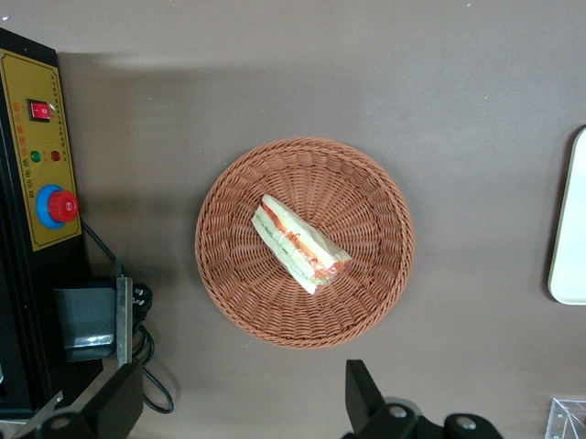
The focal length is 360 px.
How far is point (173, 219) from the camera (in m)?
0.526
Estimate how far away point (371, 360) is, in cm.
56.5
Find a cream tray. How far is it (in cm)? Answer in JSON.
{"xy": [568, 248], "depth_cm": 51.5}
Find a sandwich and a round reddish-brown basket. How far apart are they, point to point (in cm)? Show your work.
Sandwich: at (298, 244), depth ≈ 42.3 cm
Round reddish-brown basket: at (241, 301), depth ≈ 51.2 cm
Difference across the image ≈ 12.0 cm
Depth difference = 51.2 - 42.3 = 8.9 cm
Distance = sqrt(difference across the image^2 + depth difference^2) = sqrt(12.0^2 + 8.9^2) = 14.9 cm
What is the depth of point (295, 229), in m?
0.436
